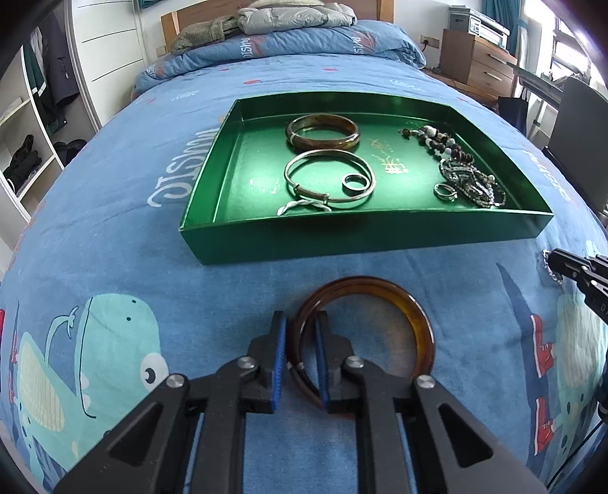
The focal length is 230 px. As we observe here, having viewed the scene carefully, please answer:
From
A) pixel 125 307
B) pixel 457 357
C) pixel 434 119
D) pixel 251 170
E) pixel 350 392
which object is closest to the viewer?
pixel 350 392

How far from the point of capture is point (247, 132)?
9.35 inches

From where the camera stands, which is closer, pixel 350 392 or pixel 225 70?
pixel 350 392

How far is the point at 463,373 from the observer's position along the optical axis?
9.3cm

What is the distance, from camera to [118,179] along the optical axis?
0.220m

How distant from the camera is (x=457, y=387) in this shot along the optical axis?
0.091m

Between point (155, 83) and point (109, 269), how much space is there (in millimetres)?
1252

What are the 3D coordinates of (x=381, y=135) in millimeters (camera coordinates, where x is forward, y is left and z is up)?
(222, -89, 133)

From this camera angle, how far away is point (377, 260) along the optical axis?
0.136 meters

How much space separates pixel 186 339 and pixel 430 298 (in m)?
0.143

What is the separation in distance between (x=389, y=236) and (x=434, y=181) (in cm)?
10.0

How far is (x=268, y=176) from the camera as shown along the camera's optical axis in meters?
0.183

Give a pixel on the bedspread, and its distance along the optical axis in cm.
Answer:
[113, 227], 16.9 cm

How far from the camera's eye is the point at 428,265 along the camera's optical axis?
13.1cm

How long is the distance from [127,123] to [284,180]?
564mm

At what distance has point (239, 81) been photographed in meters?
0.454

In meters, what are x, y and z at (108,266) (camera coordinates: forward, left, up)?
(0.145, 0.160, -0.008)

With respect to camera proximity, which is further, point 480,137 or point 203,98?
point 203,98
